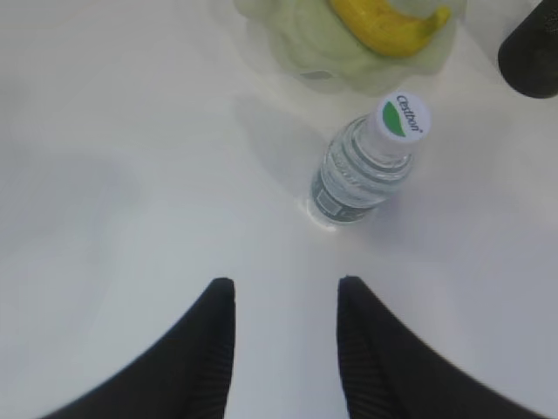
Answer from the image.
To bring the tool in line with the bottle at (367, 163), nudge it right.
Relative to where the gripper currently aims, the yellow banana at (390, 32) lies 3.9 in to the right and 2.7 in up.
Ignoring sideways offset, the bottle at (367, 163) is ahead of the fingertips along the approach axis by 6.3 in.
The along-axis distance from the fingertips to the yellow banana at (390, 32) works out to 13.0 in.
